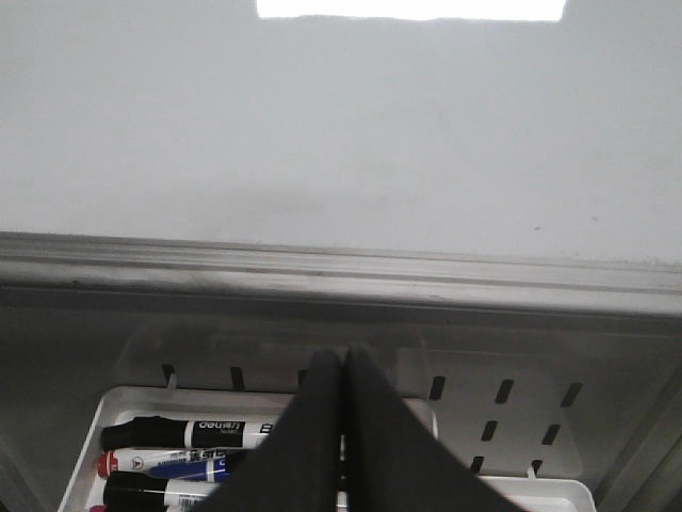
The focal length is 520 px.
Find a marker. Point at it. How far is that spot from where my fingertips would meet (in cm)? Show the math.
Where the fingertips would meet: pixel (348, 386), depth ~ 11.7 cm
Marker: pixel (162, 432), depth ~ 30.2 cm
Ahead = object depth - fingertip depth = 30.2 - 11.7 = 18.5 cm
Right of the fingertips ~ -10.6 cm
Down from the fingertips ~ 7.6 cm
Straight-line distance = sqrt(ahead**2 + right**2 + down**2) = sqrt(18.5**2 + (-10.6)**2 + 7.6**2) = 22.6 cm
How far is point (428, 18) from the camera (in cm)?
20.5
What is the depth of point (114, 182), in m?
0.202
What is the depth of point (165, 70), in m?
0.204
